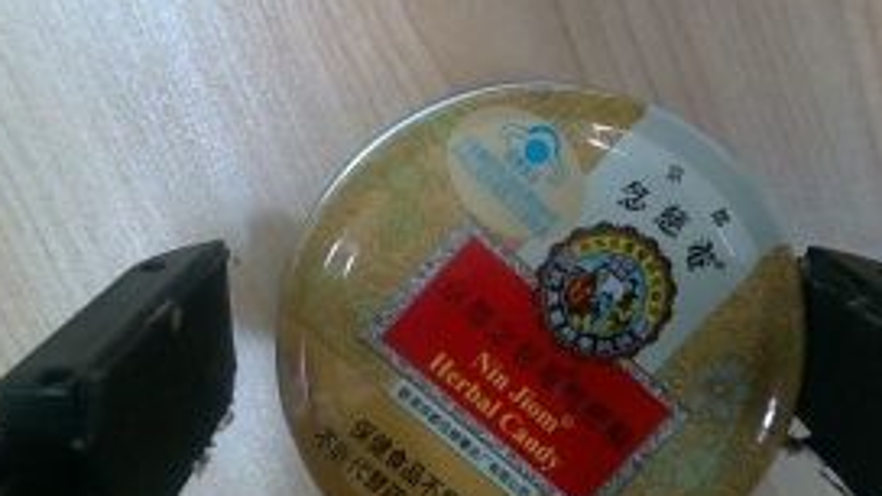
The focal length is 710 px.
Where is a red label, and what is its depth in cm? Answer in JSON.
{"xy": [569, 410], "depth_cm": 9.5}
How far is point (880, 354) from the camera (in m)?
0.075
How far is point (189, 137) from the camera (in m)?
0.109
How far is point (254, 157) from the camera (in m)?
0.110
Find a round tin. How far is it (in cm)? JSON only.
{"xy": [539, 338], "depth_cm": 9.3}
